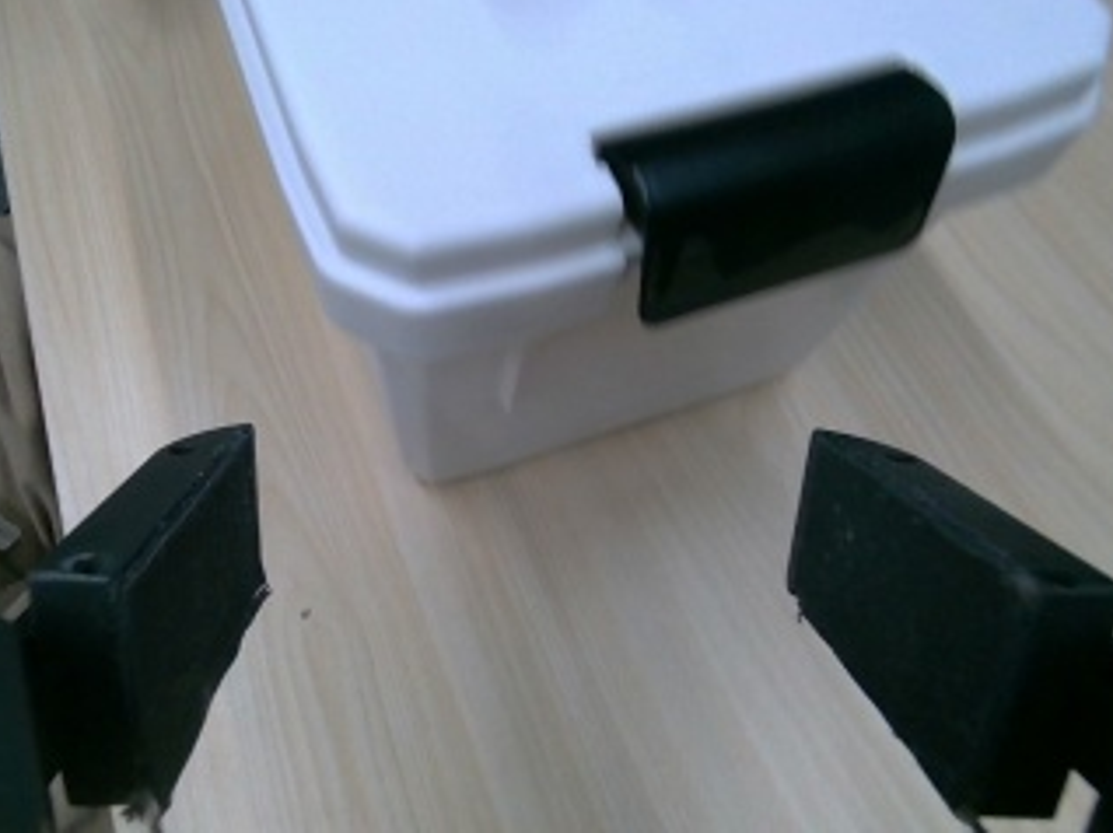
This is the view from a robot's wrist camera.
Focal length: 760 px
What would a ruler say the black latch at pixel (782,190) is, lengthwise? A rough figure will do.
=> It's about 6 centimetres long.
5 centimetres of clearance, enough for the black latch at pixel (782,190)?
=> Yes.
Depth to the black latch at pixel (782,190), please. A rough figure will do.
=> Approximately 14 centimetres.
